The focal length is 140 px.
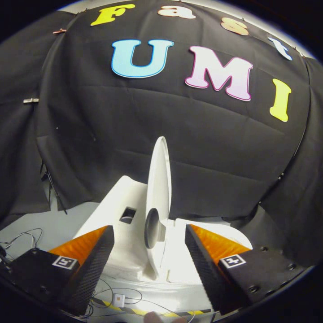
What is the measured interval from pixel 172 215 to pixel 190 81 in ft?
3.549

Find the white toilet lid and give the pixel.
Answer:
(158, 179)

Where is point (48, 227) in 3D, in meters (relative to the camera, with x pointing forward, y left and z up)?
(0.668, 0.791, -0.539)

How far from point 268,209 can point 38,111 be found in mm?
1926

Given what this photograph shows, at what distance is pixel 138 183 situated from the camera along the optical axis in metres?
0.578

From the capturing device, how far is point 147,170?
90.4 cm

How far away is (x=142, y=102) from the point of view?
0.713m

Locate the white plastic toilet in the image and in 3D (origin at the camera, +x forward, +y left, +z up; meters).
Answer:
(125, 211), at (0.412, 0.110, -0.177)

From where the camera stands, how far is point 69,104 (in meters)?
0.720

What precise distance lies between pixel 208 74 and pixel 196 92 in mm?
144

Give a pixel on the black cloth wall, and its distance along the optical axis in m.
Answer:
(220,148), 0.792 m

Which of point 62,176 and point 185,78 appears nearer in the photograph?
point 185,78

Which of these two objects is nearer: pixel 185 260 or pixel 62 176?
pixel 185 260

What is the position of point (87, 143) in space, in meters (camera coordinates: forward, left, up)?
(0.844, 0.476, 0.135)

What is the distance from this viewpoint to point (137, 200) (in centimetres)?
48.0

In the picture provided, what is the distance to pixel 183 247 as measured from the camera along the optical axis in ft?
1.483

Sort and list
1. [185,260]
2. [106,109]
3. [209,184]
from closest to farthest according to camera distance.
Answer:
1. [185,260]
2. [106,109]
3. [209,184]

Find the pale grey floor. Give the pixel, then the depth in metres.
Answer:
(58, 224), 0.737 metres

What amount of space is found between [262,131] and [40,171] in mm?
1448

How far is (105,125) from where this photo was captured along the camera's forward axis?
0.784 meters

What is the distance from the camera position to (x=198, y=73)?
0.607 metres
